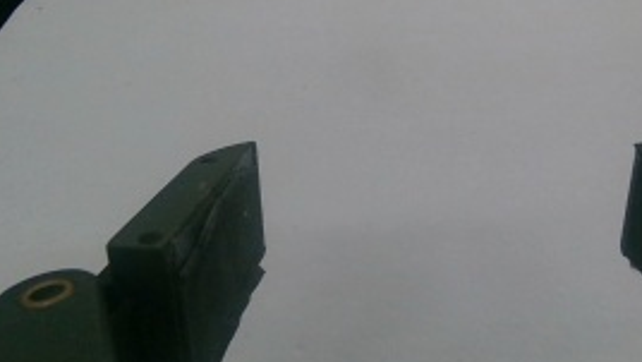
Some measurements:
From where the picture was taken, the point at 140,128 is about 24.6 centimeters away.
Comparing how far the point at 640,334 and the point at 1,255 are from the camera, the farther is the point at 1,255.
The estimated depth of the point at 367,44 from the camera is 28.7 centimeters.
The camera sees the point at 281,73 at a depth of 27.2 centimeters.
The estimated distance from the point at 281,73 to the point at 367,44 is 5.2 centimeters.
From the point at 346,300 to the point at 149,176 it is 10.0 centimeters.
The point at 346,300 lies at roughly 17.4 centimeters from the camera.
